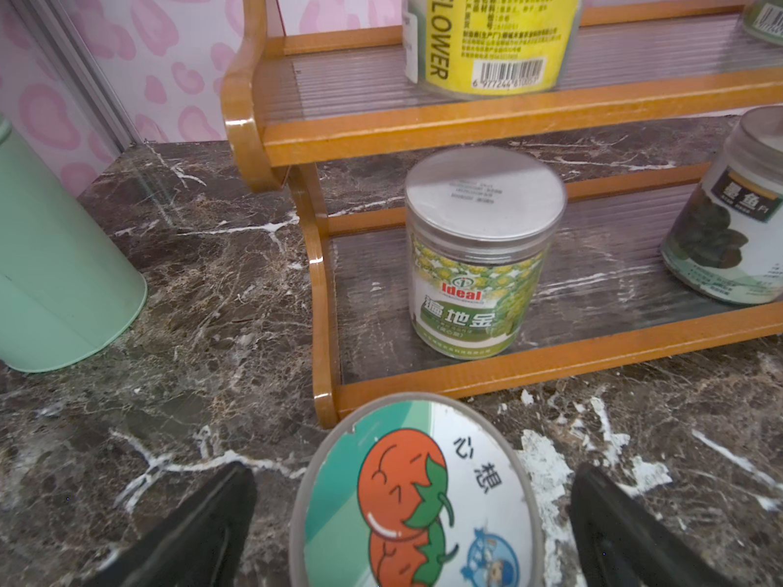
- How far left or right of the fingertips is the tomato-lidded container at x=417, y=508 in cm? Answer in JSON. Count right as positive.
- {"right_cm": 0.3}
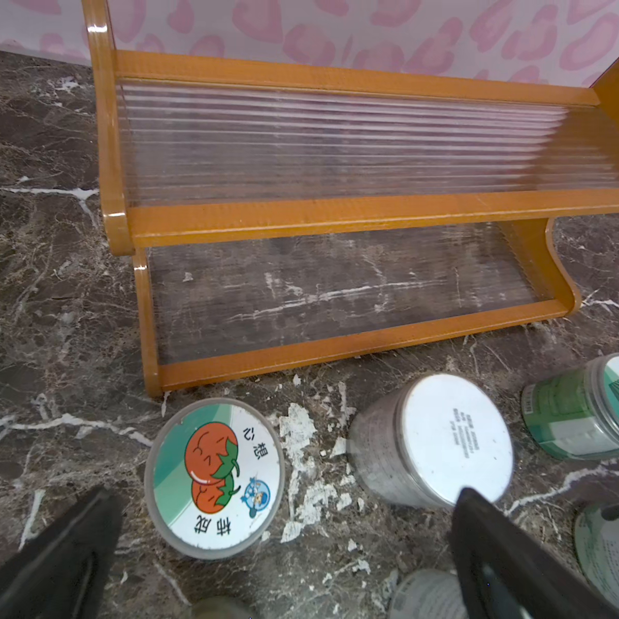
- How far left or right of the fingertips is the tomato-sticker jar at x=214, y=477 in cm? Answer in JSON. Count right as positive.
- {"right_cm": -4.0}
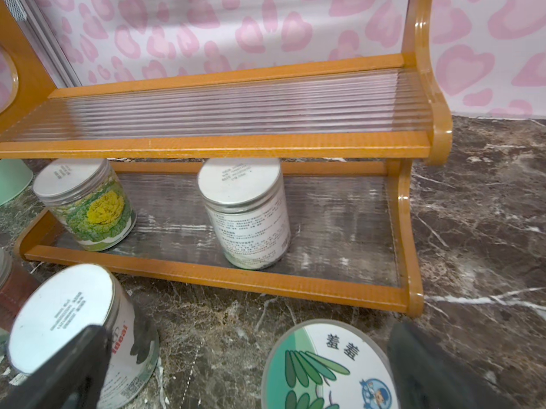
- How far left or right of the fingertips is the green-leaf jar at x=327, y=383 in cm? Answer in JSON. Positive means right.
- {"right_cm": 5.1}
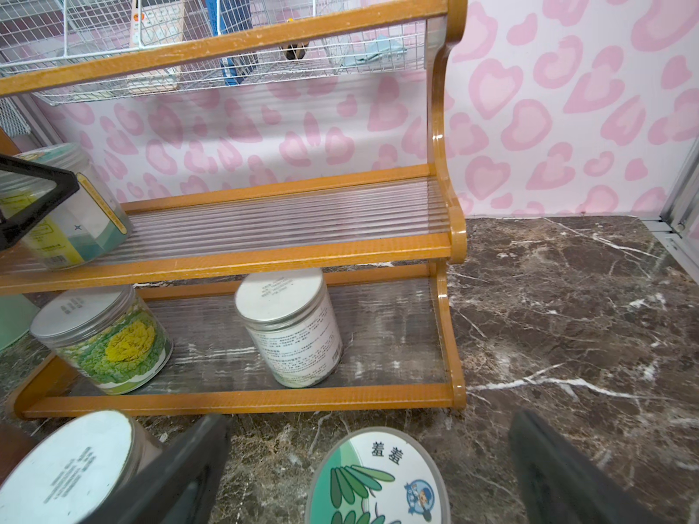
- How far left or right of the fingertips is the cabbage-stickered container at x=107, y=345 in cm? Answer in JSON. Positive means right.
- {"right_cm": -26.7}
